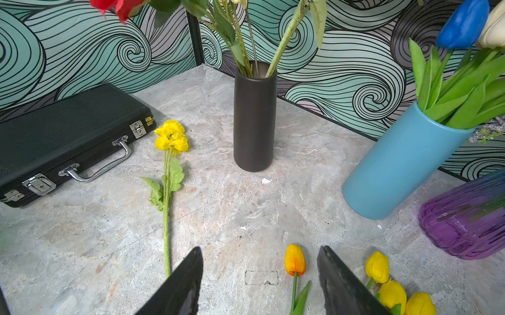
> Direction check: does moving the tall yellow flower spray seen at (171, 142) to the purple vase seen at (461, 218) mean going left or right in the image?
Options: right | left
right
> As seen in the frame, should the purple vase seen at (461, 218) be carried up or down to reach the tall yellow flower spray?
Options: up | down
up
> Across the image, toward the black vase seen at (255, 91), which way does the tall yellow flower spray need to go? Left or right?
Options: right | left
right
